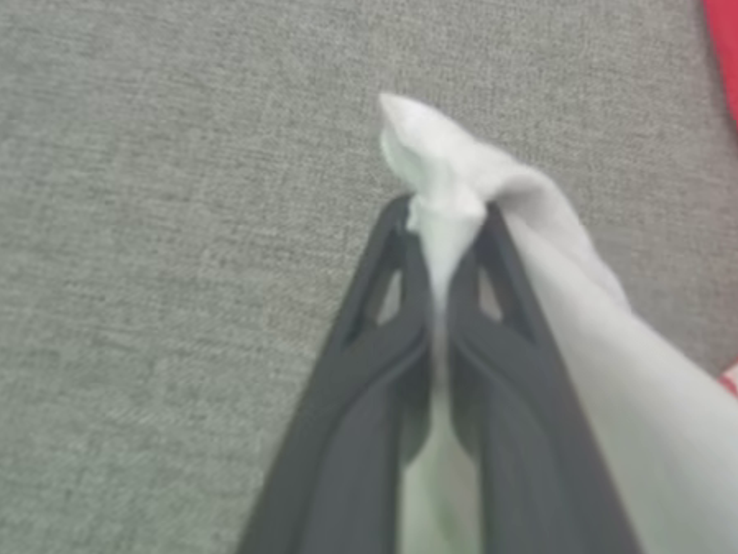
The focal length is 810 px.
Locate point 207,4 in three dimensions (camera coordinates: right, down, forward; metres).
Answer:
(-0.037, -0.064, 0.186)

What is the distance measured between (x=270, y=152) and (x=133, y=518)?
72 mm

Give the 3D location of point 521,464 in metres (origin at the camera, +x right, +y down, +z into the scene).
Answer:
(0.013, 0.016, 0.069)

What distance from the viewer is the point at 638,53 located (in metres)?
0.189

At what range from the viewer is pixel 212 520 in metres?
0.131

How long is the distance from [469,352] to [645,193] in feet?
0.342

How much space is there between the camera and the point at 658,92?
0.183m

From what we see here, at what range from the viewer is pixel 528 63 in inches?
7.25

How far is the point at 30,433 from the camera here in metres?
0.135

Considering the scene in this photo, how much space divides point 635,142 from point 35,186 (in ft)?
0.407

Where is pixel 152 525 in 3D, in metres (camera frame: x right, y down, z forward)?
(-0.032, 0.037, 0.130)

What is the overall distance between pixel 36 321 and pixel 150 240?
0.023 metres

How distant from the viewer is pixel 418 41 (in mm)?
185

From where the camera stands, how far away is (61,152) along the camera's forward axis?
0.527ft

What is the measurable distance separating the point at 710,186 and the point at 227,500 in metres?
0.117

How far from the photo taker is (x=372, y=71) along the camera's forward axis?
17.9cm

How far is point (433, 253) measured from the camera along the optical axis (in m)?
0.091

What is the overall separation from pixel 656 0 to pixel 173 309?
148 millimetres
